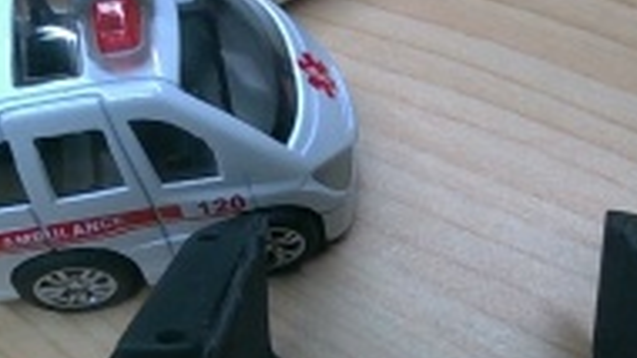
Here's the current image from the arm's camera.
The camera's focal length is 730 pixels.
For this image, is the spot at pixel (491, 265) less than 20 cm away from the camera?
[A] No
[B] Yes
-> [B] Yes
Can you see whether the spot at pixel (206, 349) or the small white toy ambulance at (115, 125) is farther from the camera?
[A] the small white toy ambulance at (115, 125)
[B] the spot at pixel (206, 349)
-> [A] the small white toy ambulance at (115, 125)
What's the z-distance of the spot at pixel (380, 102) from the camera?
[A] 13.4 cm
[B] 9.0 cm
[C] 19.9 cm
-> [A] 13.4 cm
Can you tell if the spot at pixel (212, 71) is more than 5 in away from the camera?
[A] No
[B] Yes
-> [A] No
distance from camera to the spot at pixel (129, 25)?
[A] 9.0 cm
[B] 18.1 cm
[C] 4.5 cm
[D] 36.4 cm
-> [A] 9.0 cm
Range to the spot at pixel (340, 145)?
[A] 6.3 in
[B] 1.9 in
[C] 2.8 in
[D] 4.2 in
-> [D] 4.2 in
